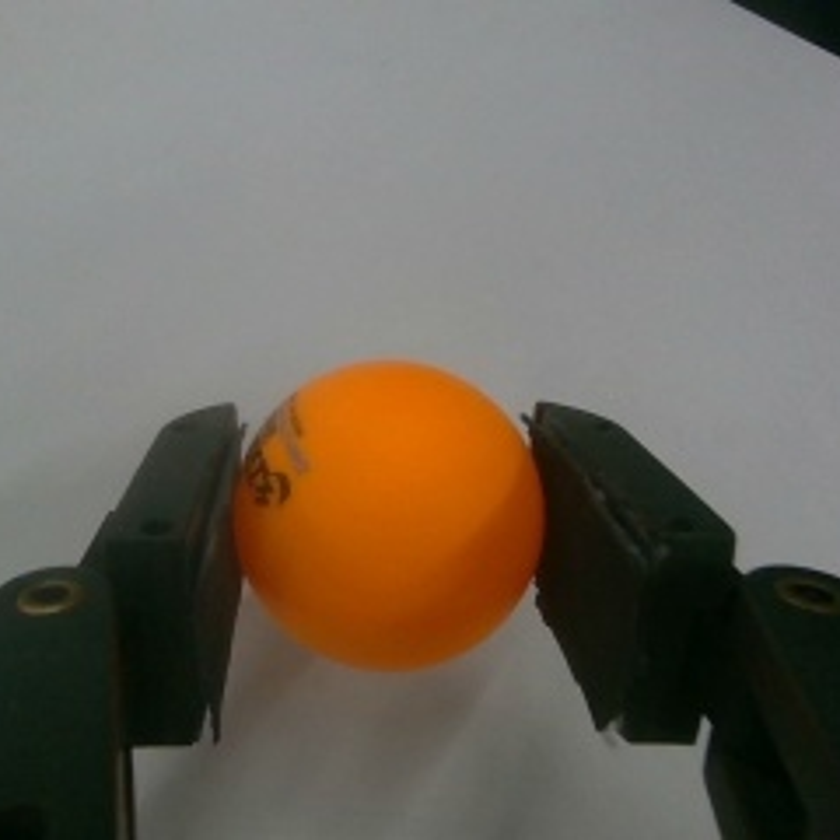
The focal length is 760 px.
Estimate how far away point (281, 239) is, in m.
0.18
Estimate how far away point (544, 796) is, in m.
0.12
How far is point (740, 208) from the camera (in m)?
0.22
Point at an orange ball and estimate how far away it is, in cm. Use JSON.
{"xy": [386, 491], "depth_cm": 7.2}
